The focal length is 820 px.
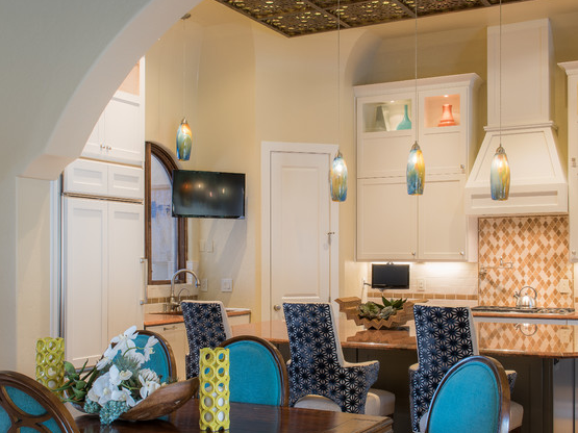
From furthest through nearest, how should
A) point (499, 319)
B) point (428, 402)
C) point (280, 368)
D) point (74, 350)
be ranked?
point (499, 319) → point (74, 350) → point (428, 402) → point (280, 368)

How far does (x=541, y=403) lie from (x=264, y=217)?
353cm

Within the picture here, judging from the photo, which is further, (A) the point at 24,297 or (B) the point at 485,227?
(B) the point at 485,227

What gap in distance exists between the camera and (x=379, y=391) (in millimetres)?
4358

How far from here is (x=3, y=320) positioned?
4.38m

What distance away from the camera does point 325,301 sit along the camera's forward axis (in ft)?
24.4

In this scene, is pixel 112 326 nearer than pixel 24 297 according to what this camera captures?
No

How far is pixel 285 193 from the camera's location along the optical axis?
287 inches

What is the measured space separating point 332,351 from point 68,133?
181cm

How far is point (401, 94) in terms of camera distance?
757 cm

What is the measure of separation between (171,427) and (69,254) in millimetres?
2617

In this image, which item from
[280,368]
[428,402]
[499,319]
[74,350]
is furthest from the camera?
[499,319]

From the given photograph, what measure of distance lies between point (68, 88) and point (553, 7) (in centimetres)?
439

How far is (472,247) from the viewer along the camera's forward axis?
7308 millimetres

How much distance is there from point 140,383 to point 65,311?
2.53 meters

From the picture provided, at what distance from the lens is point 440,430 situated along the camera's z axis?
2560 millimetres

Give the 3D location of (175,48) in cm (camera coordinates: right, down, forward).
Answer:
(-99, -146, 717)

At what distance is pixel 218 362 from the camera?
254cm

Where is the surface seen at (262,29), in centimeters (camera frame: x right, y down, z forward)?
(-23, -163, 721)

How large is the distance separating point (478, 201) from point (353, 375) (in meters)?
3.43

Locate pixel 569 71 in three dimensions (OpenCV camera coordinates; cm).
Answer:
(233, -120, 687)

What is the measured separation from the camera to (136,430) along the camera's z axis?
102 inches
